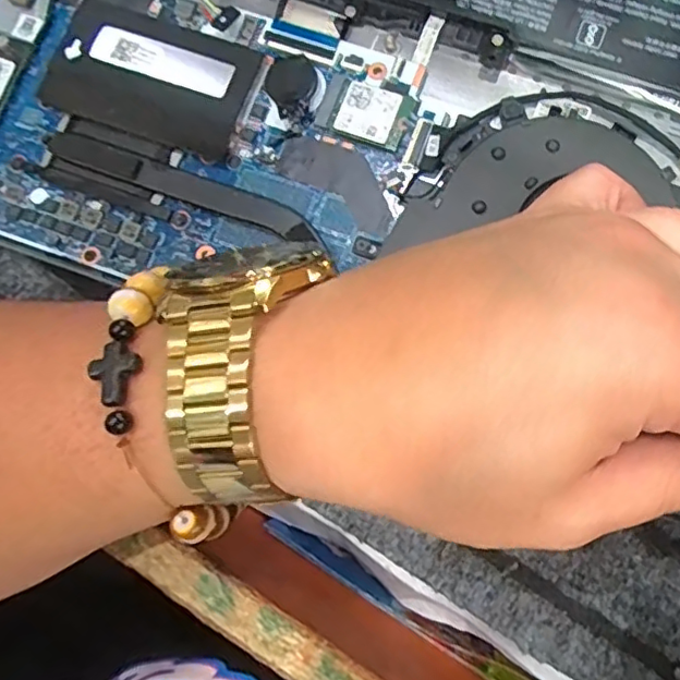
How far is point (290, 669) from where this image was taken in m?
0.228

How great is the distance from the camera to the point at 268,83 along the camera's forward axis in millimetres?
247

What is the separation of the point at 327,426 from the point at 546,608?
120 millimetres

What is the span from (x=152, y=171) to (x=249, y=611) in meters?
0.165

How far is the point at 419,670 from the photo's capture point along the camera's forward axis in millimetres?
247

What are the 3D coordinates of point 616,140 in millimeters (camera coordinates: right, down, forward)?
(103, -75, 210)

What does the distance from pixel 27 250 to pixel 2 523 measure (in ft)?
0.404

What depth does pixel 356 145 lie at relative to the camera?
0.237 m

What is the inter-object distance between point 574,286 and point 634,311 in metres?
0.014

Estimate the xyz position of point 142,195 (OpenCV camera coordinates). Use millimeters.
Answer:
(-70, -56, 254)

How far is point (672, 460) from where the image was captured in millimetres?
147

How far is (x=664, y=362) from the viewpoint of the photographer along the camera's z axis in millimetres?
116

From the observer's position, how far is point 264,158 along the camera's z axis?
24.4 centimetres

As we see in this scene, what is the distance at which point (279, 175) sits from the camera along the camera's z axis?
24.3 centimetres

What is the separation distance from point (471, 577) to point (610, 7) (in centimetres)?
21.7

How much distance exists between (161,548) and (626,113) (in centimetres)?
23.6

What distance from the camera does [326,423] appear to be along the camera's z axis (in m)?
0.145

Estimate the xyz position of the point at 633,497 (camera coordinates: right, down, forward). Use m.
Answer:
(0.075, 0.040, 0.145)
